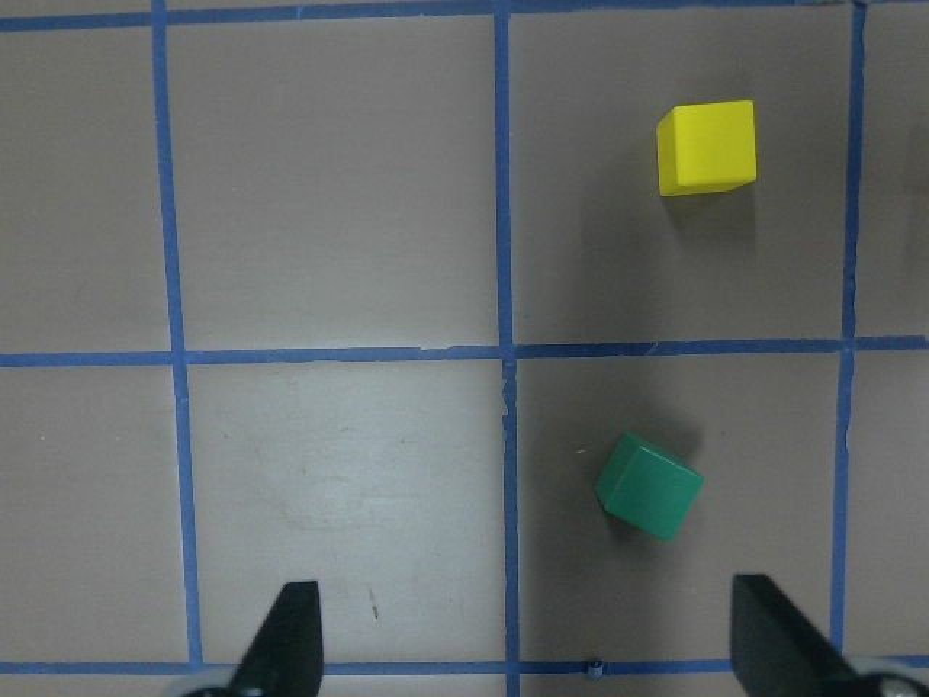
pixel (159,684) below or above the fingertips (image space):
below
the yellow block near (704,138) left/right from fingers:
right: 5.2 inches
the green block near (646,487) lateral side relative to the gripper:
right
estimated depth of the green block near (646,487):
17.1 inches
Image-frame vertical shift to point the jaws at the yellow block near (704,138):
up
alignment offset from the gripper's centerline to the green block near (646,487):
right: 4.0 inches and down: 2.4 inches
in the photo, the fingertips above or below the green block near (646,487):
below
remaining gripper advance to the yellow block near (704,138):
10.9 inches
